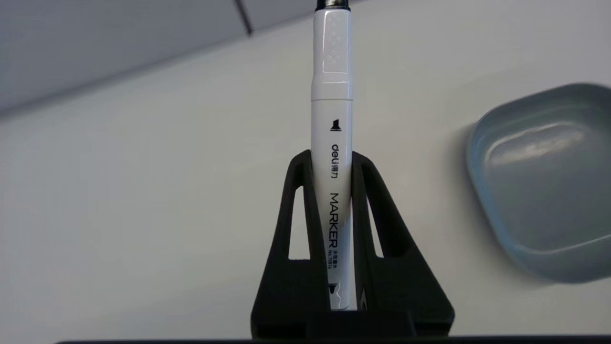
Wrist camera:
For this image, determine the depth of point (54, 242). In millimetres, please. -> 267 mm
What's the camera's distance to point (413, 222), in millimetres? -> 244 mm
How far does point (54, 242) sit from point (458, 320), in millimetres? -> 340 mm
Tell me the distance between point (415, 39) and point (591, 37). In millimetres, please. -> 146 mm
